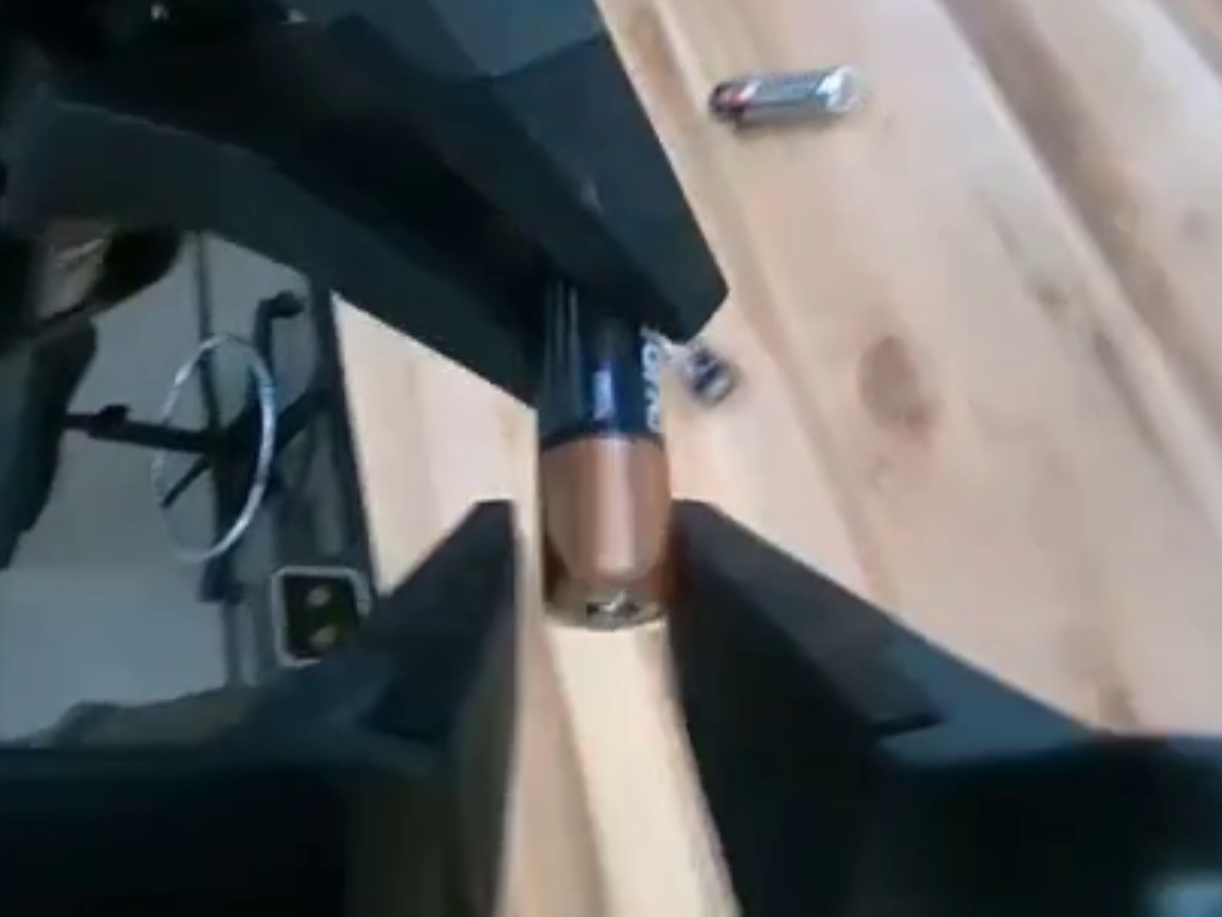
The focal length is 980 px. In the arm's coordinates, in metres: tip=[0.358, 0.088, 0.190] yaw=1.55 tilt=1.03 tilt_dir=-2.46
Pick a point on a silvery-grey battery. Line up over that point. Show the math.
Silvery-grey battery: pixel (775, 98)
Going straight down, the gripper lands at: (1149, 643)
Gap right in the picture ≈ -0.075 m
Gap up in the picture ≈ 0.187 m
Picture right, in the arm's axes = (cos(yaw), sin(yaw)) = (cos(1.55), sin(1.55)) = (0.021, 1.000)
Picture up, in the arm's axes = (-sin(yaw), cos(yaw)) = (-1.000, 0.021)
Move = gap right × picture right + gap up × picture up = -0.075 × (0.021, 1.000) + 0.187 × (-1.000, 0.021) = (-0.189, -0.071) m
New position = tip + move = (0.358, 0.088) + (-0.189, -0.071) = (0.169, 0.017) m
Distance to move = √((-0.189)² + (-0.071)²) = 0.202 m
Lined up before moving (within 0.02 m)? 0.202 ≥ 0.02, so no
